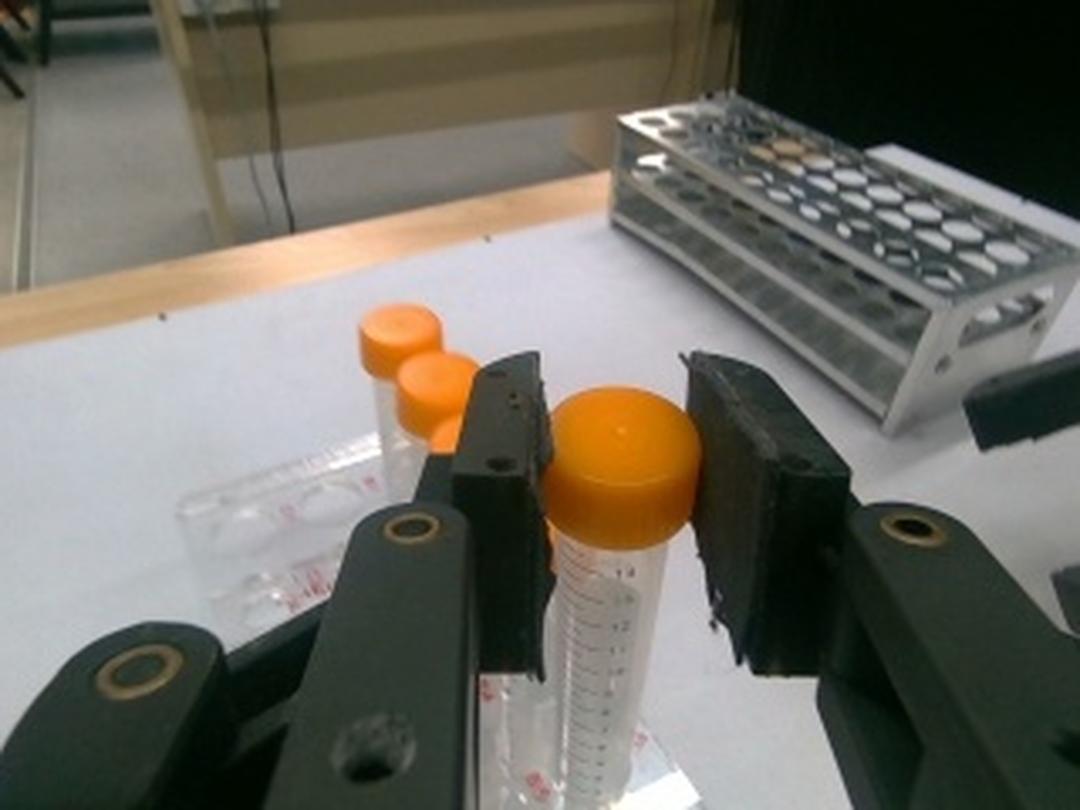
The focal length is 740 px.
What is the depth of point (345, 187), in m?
2.222
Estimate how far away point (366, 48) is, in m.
1.455
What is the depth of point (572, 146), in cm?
252.7
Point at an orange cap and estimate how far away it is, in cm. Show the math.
Pixel: (399, 329)
Edges: (362, 357), (430, 313)
Apparent span = √((430 - 362)² + (357 - 313)²) = 81 px
Actual span ≈ 2.0 cm
Depth = focal length × actual span / apparent span = 740 × 2.0 / 81 = 18.3 cm
